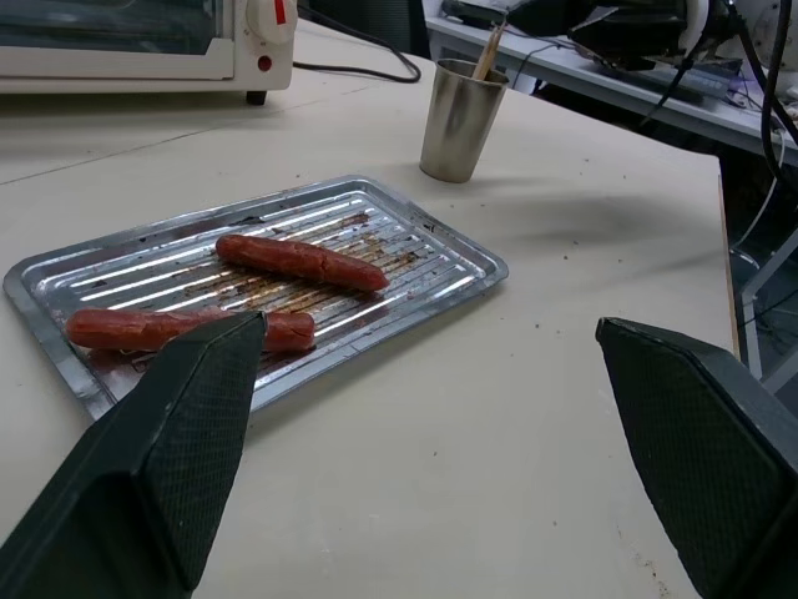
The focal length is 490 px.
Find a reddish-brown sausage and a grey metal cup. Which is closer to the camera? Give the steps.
Reddish-brown sausage: pixel (297, 258), depth ≈ 25.3 cm
Grey metal cup: pixel (464, 106), depth ≈ 37.6 cm
Compare the depths: 25.3 < 37.6
Closer to the camera: reddish-brown sausage
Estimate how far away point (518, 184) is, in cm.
44.5
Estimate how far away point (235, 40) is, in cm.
37.9
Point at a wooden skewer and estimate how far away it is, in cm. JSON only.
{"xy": [489, 53], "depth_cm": 37.4}
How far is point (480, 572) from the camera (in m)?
0.16
